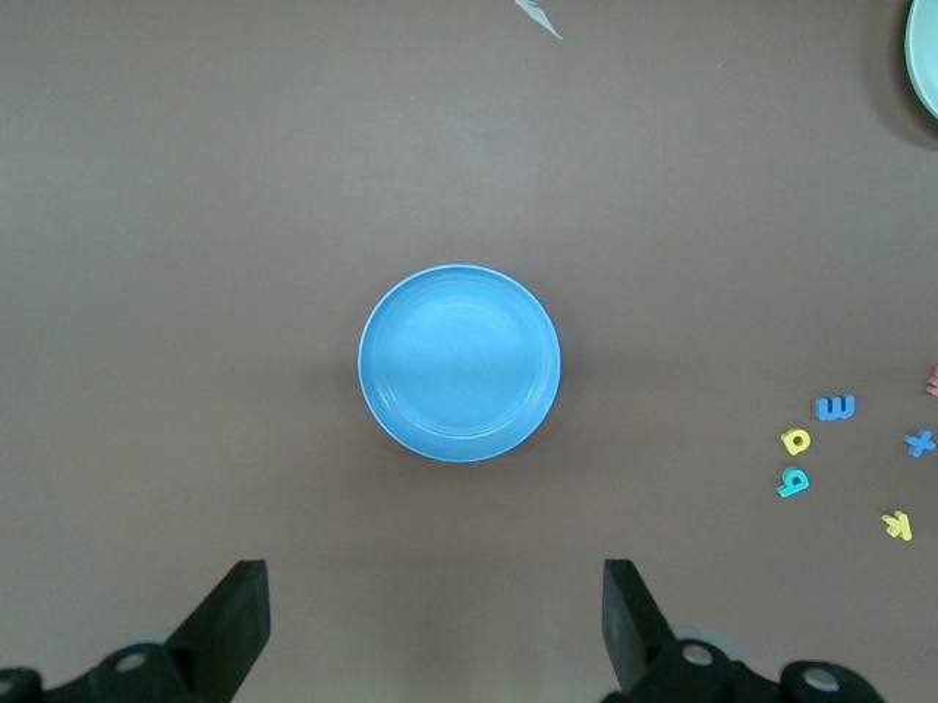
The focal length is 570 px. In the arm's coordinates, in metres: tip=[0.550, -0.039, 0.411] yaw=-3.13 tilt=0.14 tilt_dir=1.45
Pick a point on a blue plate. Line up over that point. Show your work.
Blue plate: at (460, 347)
Where the gripper would land: (470, 328)
Error right in the image ≈ -0.010 m
Error up in the image ≈ -0.019 m
Image right, in the arm's axes = (cos(yaw), sin(yaw)) = (cos(-3.13), sin(-3.13)) = (-1.000, -0.012)
Image up, in the arm's axes = (-sin(yaw), cos(yaw)) = (0.012, -1.000)
Move = error right × image right + error up × image up = -0.010 × (-1.000, -0.012) + (-0.019) × (0.012, -1.000) = (0.010, 0.019) m
Goal = tip + move = (0.550, -0.039) + (0.010, 0.019) = (0.560, -0.020) m
Length of the move = √(0.010² + 0.019²) = 0.021 m
Lined up already (within 0.02 m)? 0.021 ≥ 0.02, so no
